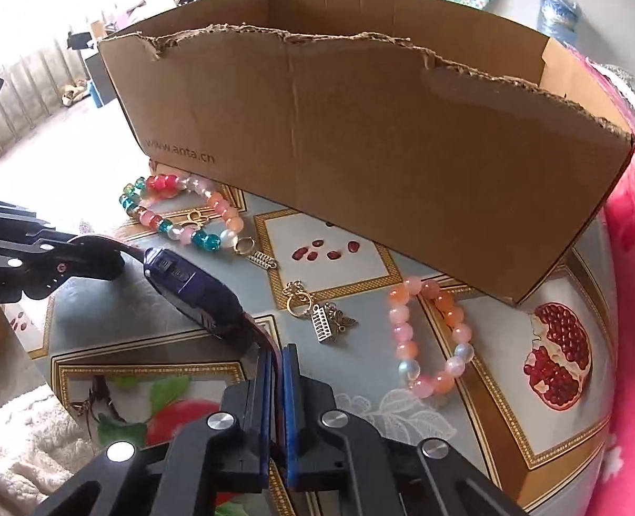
How far back from the lens is the spot at x=114, y=246? (Unit: meters) Leave out the unit. 0.154
Of the spot at x=450, y=430 and the spot at x=118, y=230, which sits deeper in the scene? spot at x=118, y=230
In terms of depth, which comes first from the camera: the spot at x=143, y=457 or the spot at x=475, y=173? spot at x=143, y=457
What is the depth value of the spot at x=169, y=43? (Unit: meters) Leave out the unit. 0.132
Distance of the spot at x=159, y=330 from the lens? (Unit: meters) Leave out the unit. 0.150
